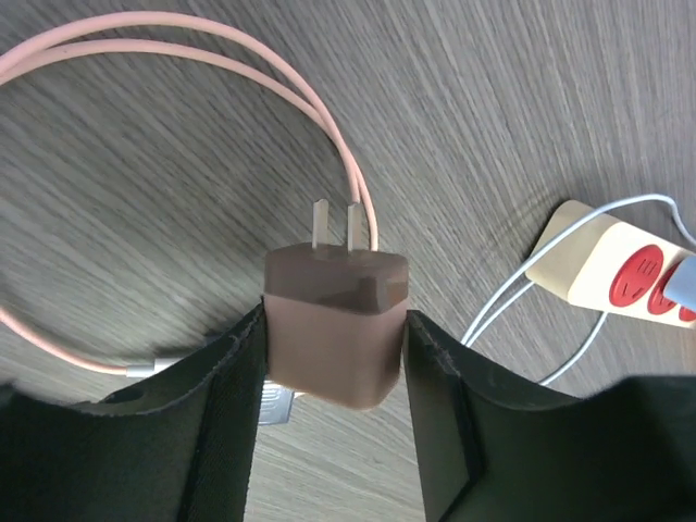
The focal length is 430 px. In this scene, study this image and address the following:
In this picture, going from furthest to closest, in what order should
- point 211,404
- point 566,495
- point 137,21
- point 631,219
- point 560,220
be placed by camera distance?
point 631,219 → point 560,220 → point 137,21 → point 211,404 → point 566,495

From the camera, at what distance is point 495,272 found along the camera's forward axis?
0.22m

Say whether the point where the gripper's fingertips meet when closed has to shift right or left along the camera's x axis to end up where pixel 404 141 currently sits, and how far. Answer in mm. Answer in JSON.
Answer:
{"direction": "right", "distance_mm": 24}

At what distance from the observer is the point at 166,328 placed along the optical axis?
0.16 metres

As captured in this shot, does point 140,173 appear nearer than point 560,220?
Yes

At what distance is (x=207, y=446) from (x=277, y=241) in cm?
9.6

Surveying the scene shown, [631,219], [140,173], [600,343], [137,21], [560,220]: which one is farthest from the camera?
[600,343]

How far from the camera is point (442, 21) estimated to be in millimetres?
144

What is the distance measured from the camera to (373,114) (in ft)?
0.49

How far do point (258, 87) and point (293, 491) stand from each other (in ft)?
0.73

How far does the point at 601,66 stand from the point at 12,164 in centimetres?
22.0

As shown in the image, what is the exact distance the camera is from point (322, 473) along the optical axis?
25.2cm

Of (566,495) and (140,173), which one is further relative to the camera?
(140,173)

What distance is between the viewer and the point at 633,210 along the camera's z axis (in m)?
0.24

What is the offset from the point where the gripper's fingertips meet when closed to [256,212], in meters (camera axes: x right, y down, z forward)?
(-0.030, -0.036, 0.002)

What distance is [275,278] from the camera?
126 mm

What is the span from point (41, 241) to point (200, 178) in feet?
0.17

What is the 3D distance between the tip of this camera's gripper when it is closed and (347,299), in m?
0.03

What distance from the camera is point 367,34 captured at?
0.14 meters

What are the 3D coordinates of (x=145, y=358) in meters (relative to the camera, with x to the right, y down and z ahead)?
(-0.079, 0.037, 0.163)

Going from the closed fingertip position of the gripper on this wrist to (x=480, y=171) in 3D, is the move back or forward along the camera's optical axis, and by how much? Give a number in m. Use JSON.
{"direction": "forward", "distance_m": 0.034}

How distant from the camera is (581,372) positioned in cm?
32.4

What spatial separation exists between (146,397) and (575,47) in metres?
0.20

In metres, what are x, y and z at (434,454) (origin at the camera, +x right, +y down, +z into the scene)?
(0.020, 0.044, 0.097)

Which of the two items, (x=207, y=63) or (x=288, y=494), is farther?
(x=288, y=494)

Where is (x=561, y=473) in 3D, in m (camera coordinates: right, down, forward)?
(0.025, 0.025, 0.050)

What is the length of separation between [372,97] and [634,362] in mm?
344
